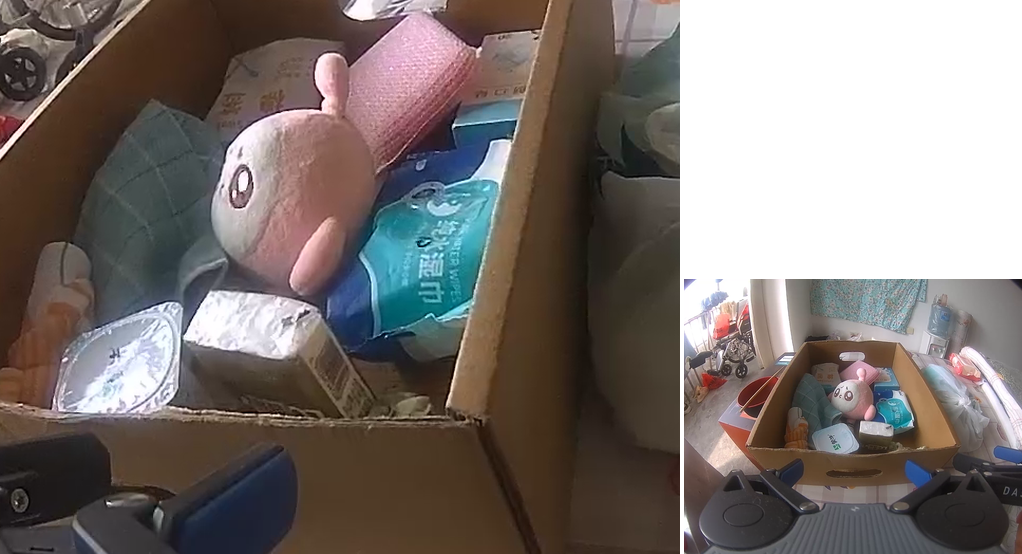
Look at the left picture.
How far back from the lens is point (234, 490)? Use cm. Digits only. 11.2
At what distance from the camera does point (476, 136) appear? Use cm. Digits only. 43.7
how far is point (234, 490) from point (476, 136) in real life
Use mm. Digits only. 355
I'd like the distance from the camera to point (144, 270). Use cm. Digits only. 40.1
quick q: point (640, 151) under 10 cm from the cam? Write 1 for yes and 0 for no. 0
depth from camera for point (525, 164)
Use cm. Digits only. 24.0
